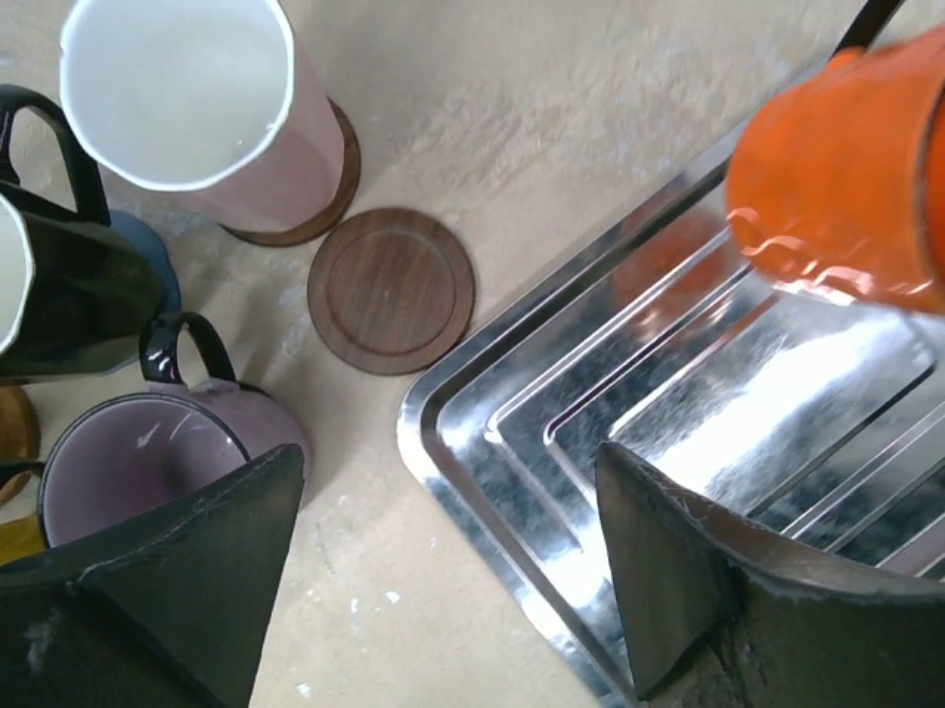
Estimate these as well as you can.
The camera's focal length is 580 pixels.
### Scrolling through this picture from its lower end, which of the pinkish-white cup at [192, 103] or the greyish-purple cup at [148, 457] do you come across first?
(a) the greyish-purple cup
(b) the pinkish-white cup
(a) the greyish-purple cup

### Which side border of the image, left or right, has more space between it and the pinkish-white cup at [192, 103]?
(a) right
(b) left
(a) right

